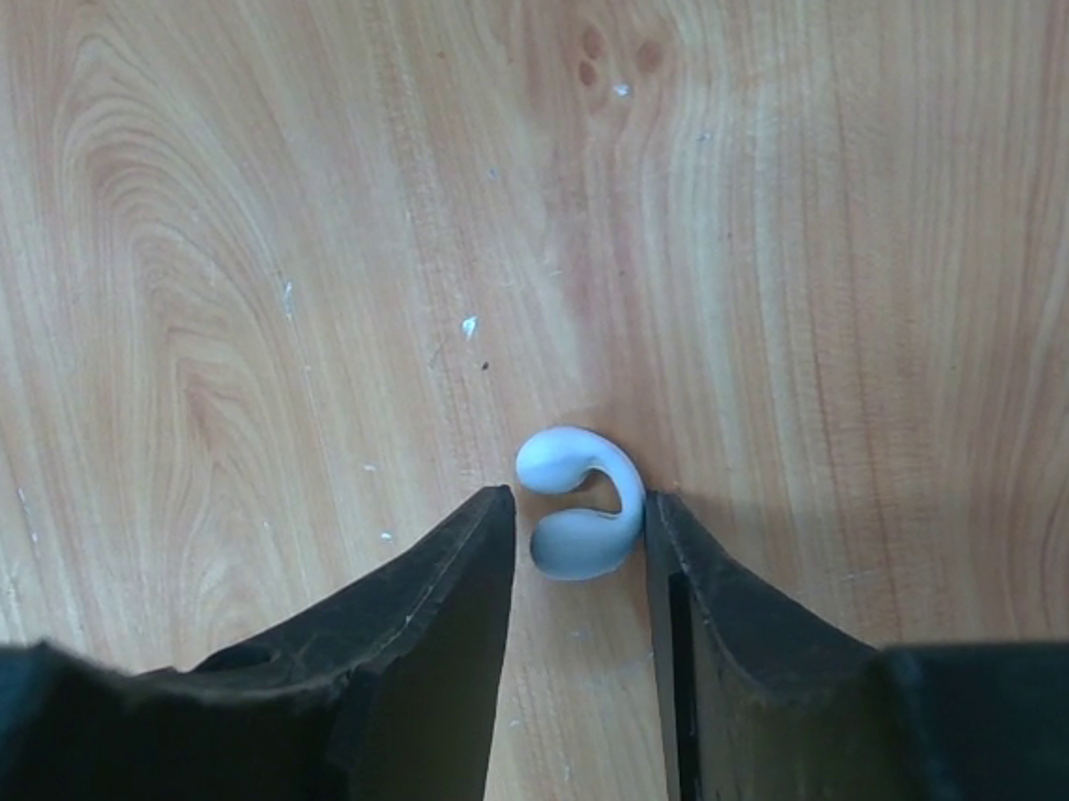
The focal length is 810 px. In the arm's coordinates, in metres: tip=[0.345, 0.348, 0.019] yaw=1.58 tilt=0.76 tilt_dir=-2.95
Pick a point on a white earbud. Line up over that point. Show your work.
White earbud: pixel (585, 539)
Where the gripper would land: (584, 508)
Gap right in the picture ≈ 0.000 m
Gap up in the picture ≈ -0.005 m
Picture right, in the arm's axes = (cos(yaw), sin(yaw)) = (cos(1.58), sin(1.58)) = (-0.009, 1.000)
Picture up, in the arm's axes = (-sin(yaw), cos(yaw)) = (-1.000, -0.009)
Move = gap right × picture right + gap up × picture up = 0.000 × (-0.009, 1.000) + (-0.005) × (-1.000, -0.009) = (0.005, 0.000) m
New position = tip + move = (0.345, 0.348) + (0.005, 0.000) = (0.350, 0.348) m
Length of the move = √(0.005² + 0.000²) = 0.005 m
Lined up to begin with (within 0.02 m)? 0.005 < 0.02, so yes
